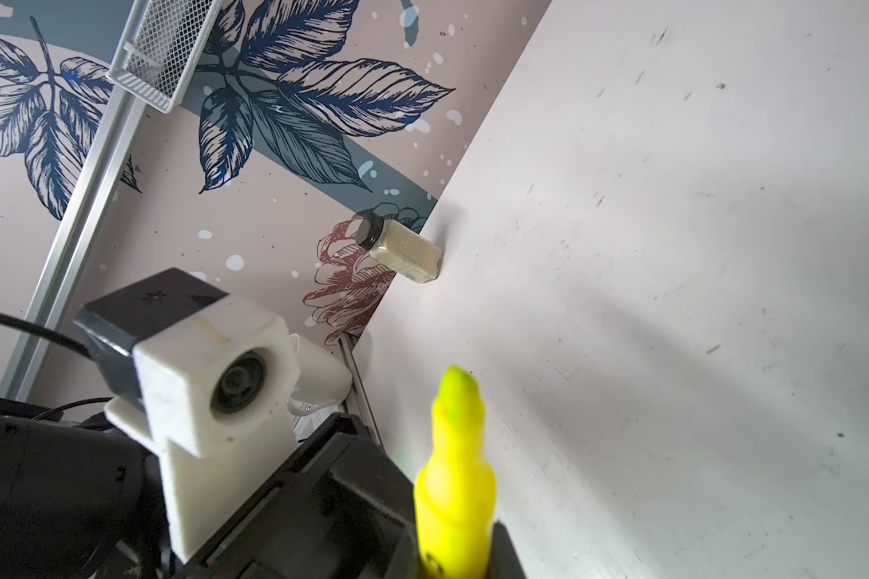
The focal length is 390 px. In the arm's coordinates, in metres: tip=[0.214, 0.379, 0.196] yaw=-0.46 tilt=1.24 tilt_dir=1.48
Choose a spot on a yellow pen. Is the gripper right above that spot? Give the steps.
Yellow pen: at (453, 489)
Going straight down, the gripper lands at: (707, 576)
Error right in the picture ≈ 0.029 m (as if seen from straight overhead; perspective puts the point's pixel left of the landing spot)
Error up in the picture ≈ 0.003 m
Picture right, in the arm's axes = (cos(yaw), sin(yaw)) = (cos(-0.46), sin(-0.46)) = (0.896, -0.444)
Picture up, in the arm's axes = (-sin(yaw), cos(yaw)) = (0.444, 0.896)
Move = error right × picture right + error up × picture up = 0.029 × (0.896, -0.444) + 0.003 × (0.444, 0.896) = (0.027, -0.010) m
New position = tip + move = (0.214, 0.379) + (0.027, -0.010) = (0.241, 0.369) m
Distance to move = √(0.027² + (-0.010)²) = 0.029 m
Lined up (within 0.02 m)? 0.029 ≥ 0.02, so no
